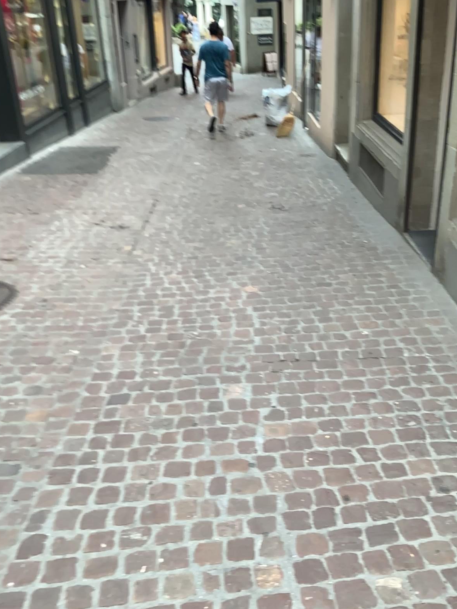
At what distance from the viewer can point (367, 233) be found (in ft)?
16.2

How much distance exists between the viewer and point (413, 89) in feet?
14.6

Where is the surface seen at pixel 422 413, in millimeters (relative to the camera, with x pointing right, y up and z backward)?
(821, -462, -2625)

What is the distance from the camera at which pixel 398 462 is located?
2.34 metres

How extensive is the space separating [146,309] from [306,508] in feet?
6.57

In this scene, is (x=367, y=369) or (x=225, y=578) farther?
(x=367, y=369)

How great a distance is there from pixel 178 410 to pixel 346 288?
1.62 m

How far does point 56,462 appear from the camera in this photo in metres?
2.50

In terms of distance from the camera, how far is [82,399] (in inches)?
116

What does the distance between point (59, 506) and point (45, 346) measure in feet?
4.51

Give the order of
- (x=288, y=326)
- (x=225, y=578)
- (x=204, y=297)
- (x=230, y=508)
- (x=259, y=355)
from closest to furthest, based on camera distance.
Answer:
(x=225, y=578), (x=230, y=508), (x=259, y=355), (x=288, y=326), (x=204, y=297)

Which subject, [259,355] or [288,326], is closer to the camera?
[259,355]

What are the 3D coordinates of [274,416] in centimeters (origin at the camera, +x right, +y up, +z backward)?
(20, -48, -269)

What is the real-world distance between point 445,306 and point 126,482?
2161 millimetres

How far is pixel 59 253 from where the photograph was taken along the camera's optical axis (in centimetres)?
493

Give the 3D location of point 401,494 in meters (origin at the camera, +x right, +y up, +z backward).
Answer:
(0.61, -0.67, -2.18)

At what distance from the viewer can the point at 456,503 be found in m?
2.10

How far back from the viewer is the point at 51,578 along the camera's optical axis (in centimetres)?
197

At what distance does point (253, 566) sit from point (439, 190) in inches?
127

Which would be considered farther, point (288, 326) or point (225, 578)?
point (288, 326)

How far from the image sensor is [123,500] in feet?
7.44

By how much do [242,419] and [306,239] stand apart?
2.49 m

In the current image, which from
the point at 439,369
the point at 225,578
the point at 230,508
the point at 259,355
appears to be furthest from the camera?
the point at 259,355
